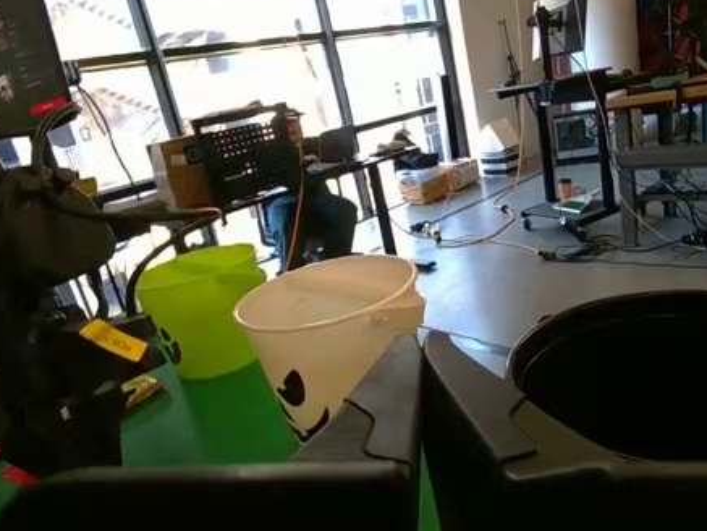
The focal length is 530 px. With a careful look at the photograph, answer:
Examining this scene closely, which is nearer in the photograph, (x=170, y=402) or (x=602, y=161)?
(x=170, y=402)

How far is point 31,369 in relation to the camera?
1.173 ft

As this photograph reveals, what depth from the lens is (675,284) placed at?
95.02 inches

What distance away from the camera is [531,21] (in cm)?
309.8

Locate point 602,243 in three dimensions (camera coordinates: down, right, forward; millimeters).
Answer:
(-134, 1530, 3150)

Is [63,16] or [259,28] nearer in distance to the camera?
[63,16]

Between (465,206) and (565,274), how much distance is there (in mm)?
2090

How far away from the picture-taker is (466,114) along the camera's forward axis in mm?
5739

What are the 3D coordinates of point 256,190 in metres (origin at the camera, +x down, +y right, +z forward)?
(-0.382, -0.488, 2.689)

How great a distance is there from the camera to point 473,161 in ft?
18.674

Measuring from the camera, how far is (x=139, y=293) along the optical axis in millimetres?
557

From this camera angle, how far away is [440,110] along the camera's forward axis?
5.562 metres

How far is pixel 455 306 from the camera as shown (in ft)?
9.130

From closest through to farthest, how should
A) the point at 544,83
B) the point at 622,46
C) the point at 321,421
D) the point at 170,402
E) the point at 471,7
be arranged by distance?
the point at 321,421, the point at 170,402, the point at 544,83, the point at 622,46, the point at 471,7

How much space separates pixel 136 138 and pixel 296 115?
1.545 meters

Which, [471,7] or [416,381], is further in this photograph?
[471,7]

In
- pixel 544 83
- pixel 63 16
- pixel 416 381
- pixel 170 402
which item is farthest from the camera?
pixel 63 16

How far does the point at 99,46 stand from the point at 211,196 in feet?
6.232

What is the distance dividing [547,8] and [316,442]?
3.521 metres

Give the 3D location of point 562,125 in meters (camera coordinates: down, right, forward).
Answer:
(-1.190, 1.779, 4.384)

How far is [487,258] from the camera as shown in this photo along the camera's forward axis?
3.397 m

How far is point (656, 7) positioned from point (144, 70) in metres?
4.367

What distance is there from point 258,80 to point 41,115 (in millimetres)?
3524
